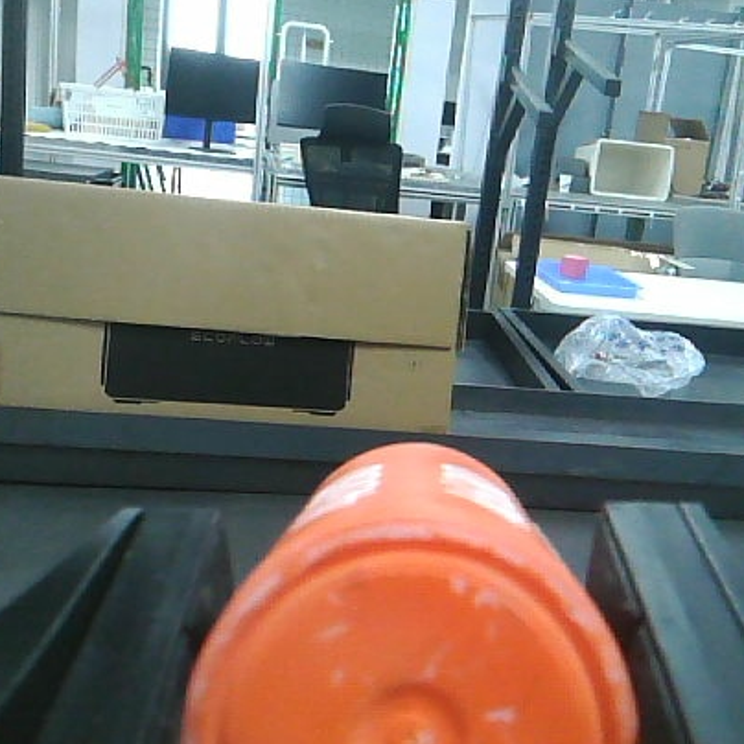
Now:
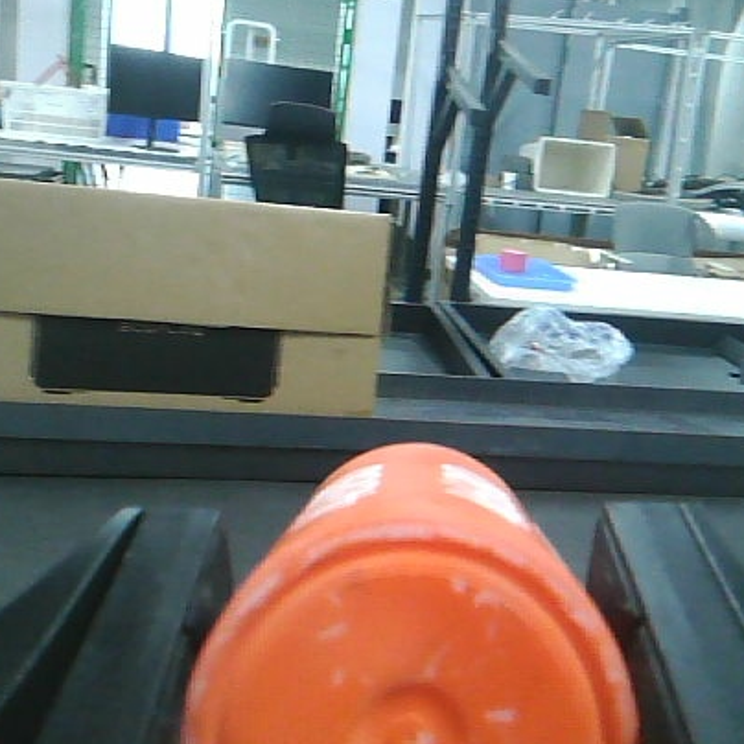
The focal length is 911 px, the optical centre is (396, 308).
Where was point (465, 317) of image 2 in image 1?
[528, 325]
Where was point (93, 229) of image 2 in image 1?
[166, 236]
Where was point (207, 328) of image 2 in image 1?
[278, 338]
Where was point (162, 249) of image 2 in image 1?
[235, 257]
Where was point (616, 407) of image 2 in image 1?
[694, 423]
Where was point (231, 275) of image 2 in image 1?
[304, 284]
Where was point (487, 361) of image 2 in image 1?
[554, 372]
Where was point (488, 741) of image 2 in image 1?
moved
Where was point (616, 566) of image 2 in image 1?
on the gripper
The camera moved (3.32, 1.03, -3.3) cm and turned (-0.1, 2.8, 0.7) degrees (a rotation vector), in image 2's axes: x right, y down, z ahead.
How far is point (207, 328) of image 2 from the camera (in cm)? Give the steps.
Same point in image 1: (278, 338)
Lens distortion: small
With the camera's turn undone = (278, 338) rotated by (0.1, -2.8, -0.7) degrees = (233, 338)
Disparity in x = 233 - 207 = 26 px
Pixels from centre = 233 - 396 = -163 px
Depth = (focal length * move right - pixels from centre * move ahead) / disparity = (911 * 3.32 - (-163) * (-3.3)) / 26 = (3024.52 - 537.9) / 26 = 2486.62 / 26 = 95.6 cm
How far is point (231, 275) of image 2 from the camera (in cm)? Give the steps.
Same point in image 1: (304, 284)
Lens distortion: small
With the camera's turn undone = (304, 284) rotated by (0.1, -2.8, -0.7) degrees = (258, 284)
Disparity in x = 258 - 231 = 27 px
Pixels from centre = 258 - 396 = -138 px
Depth = (focal length * move right - pixels from centre * move ahead) / disparity = (911 * 3.32 - (-138) * (-3.3)) / 27 = (3024.52 - 455.4) / 27 = 2569.12 / 27 = 95.2 cm
